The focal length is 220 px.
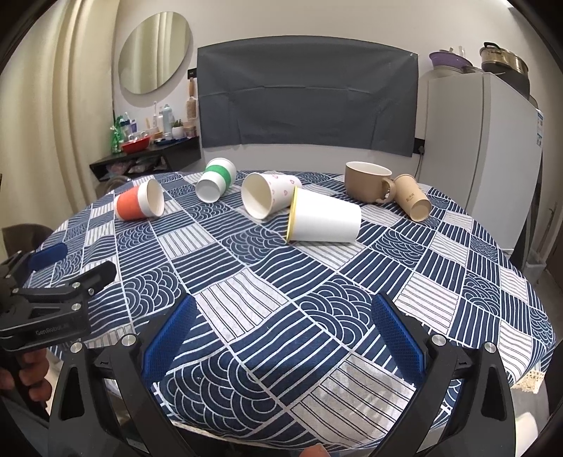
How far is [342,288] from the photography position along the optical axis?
21.9cm

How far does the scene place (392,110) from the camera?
2.819 feet

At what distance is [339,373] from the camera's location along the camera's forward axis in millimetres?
138

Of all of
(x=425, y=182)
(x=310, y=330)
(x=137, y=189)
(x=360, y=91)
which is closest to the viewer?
(x=310, y=330)

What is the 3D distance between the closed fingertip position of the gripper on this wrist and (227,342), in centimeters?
8.0

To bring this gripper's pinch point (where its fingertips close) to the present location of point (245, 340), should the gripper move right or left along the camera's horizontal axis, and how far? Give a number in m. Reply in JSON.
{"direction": "left", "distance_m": 0.030}

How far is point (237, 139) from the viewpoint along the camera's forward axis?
1052mm

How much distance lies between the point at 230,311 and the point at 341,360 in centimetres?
11.0

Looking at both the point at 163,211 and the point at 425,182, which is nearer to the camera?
the point at 163,211

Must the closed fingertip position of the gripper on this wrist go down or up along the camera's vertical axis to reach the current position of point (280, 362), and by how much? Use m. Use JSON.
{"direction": "down", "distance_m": 0.065}

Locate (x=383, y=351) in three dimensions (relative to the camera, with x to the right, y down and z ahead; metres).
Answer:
(0.088, 0.101, 0.150)

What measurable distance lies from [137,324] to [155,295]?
0.140 ft

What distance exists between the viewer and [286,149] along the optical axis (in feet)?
3.458

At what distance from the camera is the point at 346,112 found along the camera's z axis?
909mm

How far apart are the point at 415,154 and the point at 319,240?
1058mm

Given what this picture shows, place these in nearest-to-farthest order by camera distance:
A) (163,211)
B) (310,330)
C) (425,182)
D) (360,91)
(310,330), (163,211), (360,91), (425,182)

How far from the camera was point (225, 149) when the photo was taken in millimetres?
1090

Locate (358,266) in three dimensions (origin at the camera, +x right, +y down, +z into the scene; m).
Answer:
(0.096, 0.041, 0.251)

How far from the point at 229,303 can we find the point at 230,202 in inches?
9.90

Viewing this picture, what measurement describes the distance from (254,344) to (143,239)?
25.3 centimetres

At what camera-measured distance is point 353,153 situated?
1016 mm

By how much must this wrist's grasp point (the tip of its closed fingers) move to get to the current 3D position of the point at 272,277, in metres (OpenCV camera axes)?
(-0.010, 0.012, 0.106)

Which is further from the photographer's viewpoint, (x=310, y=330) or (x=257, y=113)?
(x=257, y=113)

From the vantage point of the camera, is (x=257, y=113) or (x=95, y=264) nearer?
(x=95, y=264)

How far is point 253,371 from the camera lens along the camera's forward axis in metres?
0.141

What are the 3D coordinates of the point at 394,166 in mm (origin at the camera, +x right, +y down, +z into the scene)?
(618, -361, 1009)

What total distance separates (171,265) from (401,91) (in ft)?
3.940
